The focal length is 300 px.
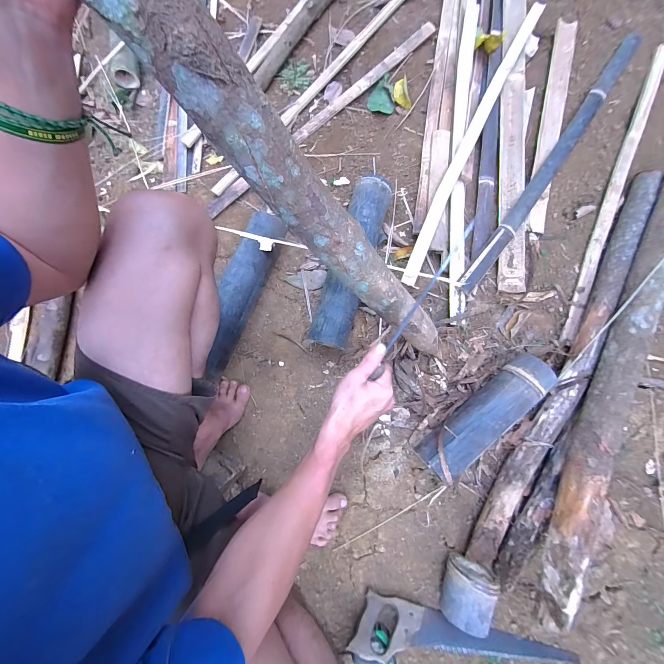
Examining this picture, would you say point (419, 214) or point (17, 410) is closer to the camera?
point (17, 410)

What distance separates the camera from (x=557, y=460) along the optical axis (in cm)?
61.0

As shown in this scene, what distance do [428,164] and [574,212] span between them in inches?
15.32

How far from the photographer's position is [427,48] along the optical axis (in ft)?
2.861

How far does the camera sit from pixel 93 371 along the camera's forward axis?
0.390 meters

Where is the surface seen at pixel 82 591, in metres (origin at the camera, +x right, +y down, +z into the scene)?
(-0.153, 0.160, 0.185)

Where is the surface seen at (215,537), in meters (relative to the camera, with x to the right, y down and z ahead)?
(-0.169, 0.299, 0.438)

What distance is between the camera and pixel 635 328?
1.938ft

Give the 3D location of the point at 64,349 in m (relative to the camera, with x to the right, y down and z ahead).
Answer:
(-0.659, 0.043, 0.743)

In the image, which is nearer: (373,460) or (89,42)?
(373,460)

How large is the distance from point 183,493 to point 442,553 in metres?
0.536

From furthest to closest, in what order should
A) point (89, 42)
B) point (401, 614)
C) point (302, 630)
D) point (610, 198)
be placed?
point (89, 42)
point (610, 198)
point (401, 614)
point (302, 630)

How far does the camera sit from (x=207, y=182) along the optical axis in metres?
0.831

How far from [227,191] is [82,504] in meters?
0.791

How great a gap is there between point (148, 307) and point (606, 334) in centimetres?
83.9

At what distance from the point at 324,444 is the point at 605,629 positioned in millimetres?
732

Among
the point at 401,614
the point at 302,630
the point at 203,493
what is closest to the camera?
the point at 302,630

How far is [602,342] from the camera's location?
2.065 feet

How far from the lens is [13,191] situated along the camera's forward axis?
26.2 cm

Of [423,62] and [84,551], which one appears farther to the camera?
[423,62]

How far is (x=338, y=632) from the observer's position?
0.615m

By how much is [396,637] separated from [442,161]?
1.051 metres

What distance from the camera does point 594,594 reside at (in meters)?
0.608
